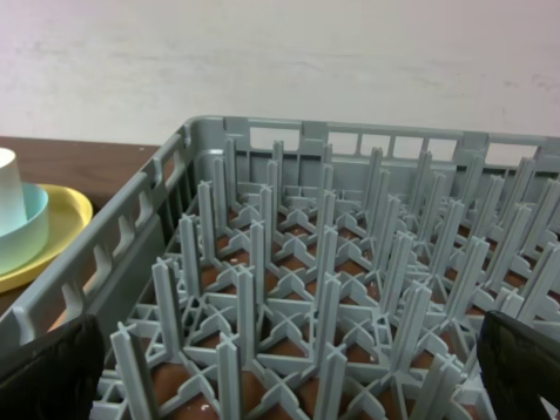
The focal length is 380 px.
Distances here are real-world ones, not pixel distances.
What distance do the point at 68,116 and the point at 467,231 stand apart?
608 mm

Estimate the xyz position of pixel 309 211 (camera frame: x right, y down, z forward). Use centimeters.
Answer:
(3.4, 0.2, 43.8)

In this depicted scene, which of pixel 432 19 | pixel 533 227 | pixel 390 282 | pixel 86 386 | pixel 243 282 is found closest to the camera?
pixel 86 386

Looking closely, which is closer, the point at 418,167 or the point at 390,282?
the point at 390,282

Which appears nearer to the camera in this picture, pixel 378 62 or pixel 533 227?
pixel 533 227

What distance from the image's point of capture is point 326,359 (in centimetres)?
19.9

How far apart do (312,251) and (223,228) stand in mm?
97

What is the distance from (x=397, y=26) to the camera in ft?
1.68

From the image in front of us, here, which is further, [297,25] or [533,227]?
[297,25]

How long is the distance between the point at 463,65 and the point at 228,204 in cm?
38.3

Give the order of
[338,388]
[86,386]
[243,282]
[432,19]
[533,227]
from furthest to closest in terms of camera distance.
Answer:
1. [432,19]
2. [533,227]
3. [243,282]
4. [338,388]
5. [86,386]

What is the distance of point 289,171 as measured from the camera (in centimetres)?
46.3

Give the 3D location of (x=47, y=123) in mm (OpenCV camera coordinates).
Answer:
(-380, -141, 621)

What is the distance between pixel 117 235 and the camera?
0.996ft

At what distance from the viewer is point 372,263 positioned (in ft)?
1.19

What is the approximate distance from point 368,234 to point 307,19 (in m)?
0.31

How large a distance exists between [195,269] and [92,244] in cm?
8.6

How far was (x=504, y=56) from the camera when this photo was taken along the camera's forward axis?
0.52 metres

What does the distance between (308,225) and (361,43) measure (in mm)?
284

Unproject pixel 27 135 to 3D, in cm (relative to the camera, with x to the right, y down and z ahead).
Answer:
(-42.2, -12.5, 63.5)

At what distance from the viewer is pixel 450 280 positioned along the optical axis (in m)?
0.34

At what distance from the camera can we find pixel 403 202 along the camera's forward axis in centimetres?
45.7

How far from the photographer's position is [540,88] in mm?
536
